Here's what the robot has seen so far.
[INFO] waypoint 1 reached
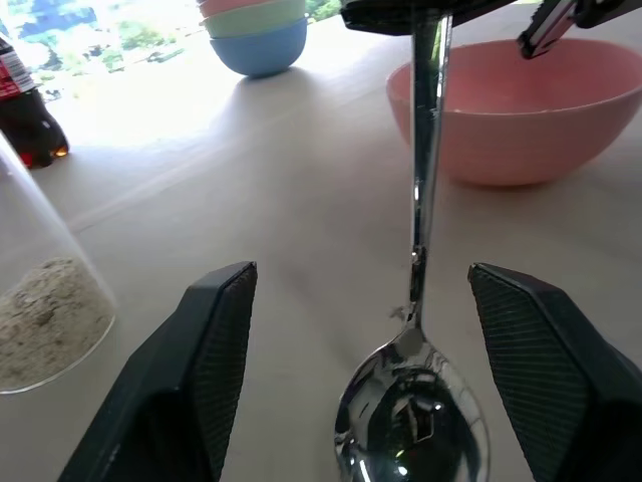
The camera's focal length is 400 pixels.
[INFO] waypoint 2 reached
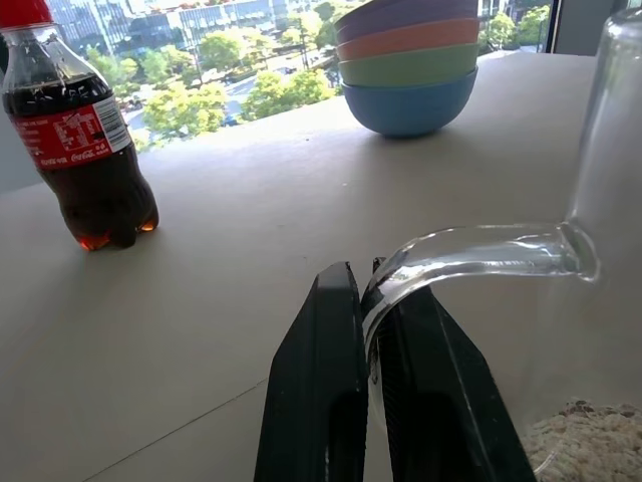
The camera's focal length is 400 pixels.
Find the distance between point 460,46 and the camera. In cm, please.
Close to 33.6 cm.

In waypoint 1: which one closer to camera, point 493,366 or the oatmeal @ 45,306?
Going with point 493,366.

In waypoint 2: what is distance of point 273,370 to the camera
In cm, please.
I'd estimate 6.6 cm.

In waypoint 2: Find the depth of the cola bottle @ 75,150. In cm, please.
Around 23.6 cm.

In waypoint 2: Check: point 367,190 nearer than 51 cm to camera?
Yes.

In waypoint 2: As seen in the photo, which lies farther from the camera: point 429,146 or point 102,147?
Point 429,146, I'd say.

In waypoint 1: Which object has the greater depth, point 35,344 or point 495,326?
Point 35,344 is the more distant one.

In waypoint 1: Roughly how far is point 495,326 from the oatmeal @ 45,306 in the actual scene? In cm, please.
They're about 16.9 cm apart.

